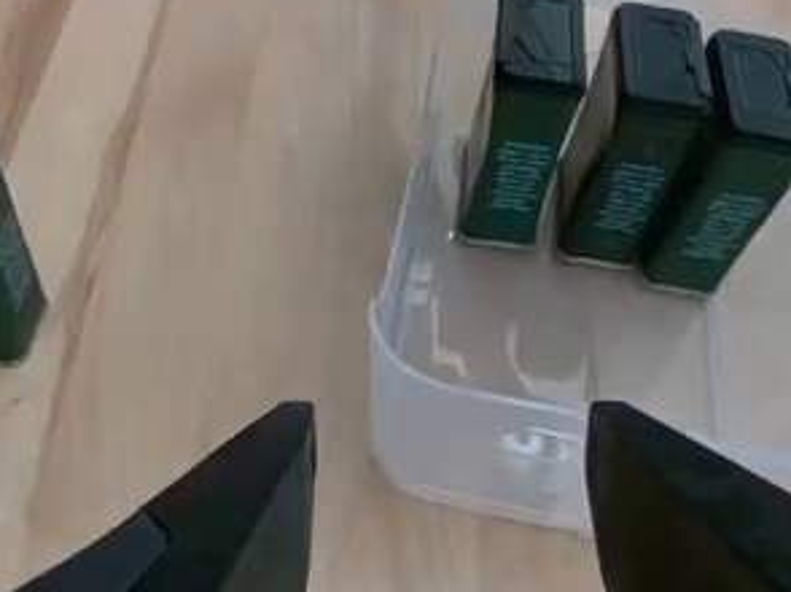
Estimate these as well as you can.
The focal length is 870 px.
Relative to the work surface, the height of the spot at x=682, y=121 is 8.2 centimetres.
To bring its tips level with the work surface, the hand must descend 16.8 centimetres.
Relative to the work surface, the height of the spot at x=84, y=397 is 0.0 centimetres.
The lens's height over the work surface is 26.4 centimetres.
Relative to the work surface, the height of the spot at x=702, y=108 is 8.5 centimetres.
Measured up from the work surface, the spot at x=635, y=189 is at 4.8 centimetres.
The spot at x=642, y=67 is 8.6 centimetres above the work surface.
